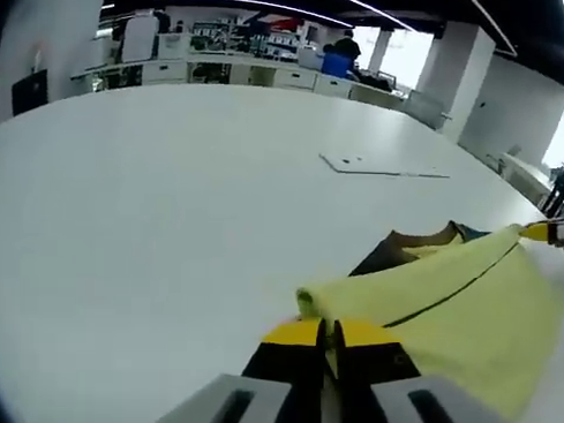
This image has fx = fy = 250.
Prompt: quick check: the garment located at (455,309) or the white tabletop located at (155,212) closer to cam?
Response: The garment

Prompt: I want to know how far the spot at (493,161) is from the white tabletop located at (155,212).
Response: 3.383 m

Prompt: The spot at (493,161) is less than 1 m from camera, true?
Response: No

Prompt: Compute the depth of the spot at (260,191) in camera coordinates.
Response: 0.264 m

